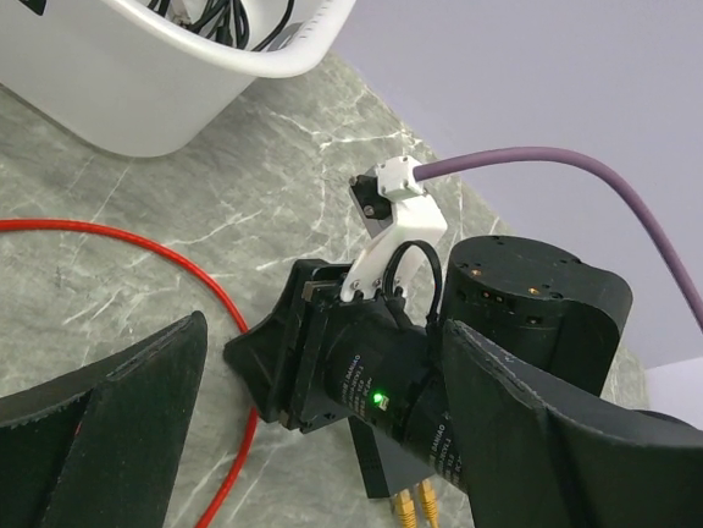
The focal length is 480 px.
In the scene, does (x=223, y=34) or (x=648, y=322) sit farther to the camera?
(x=648, y=322)

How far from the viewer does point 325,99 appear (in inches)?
21.40

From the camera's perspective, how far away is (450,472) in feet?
0.703

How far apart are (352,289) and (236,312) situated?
0.431 feet

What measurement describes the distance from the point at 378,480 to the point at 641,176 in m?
0.534

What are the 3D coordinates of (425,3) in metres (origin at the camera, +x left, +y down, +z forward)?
(-0.082, -0.290, 0.535)

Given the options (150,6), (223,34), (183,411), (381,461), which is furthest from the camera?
(223,34)

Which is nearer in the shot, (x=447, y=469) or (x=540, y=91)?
(x=447, y=469)

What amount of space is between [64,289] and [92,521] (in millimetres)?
245

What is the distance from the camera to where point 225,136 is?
1.383 ft

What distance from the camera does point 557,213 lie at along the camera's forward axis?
0.703 metres

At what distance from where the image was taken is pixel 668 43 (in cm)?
51.4

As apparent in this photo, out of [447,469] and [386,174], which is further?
[386,174]

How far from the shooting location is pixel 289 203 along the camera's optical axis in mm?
445

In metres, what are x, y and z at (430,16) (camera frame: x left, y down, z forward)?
(-0.089, -0.280, 0.544)

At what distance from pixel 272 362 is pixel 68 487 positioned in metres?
0.223

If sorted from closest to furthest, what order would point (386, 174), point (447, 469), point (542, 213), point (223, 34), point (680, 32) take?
point (447, 469), point (386, 174), point (223, 34), point (680, 32), point (542, 213)

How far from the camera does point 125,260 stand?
0.320 metres

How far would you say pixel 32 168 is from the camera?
301 mm

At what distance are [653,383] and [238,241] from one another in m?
0.898

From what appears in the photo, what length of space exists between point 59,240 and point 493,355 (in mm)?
288

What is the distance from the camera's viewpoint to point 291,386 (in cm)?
27.4

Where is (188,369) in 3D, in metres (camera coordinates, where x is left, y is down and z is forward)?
(0.046, 0.030, 0.132)
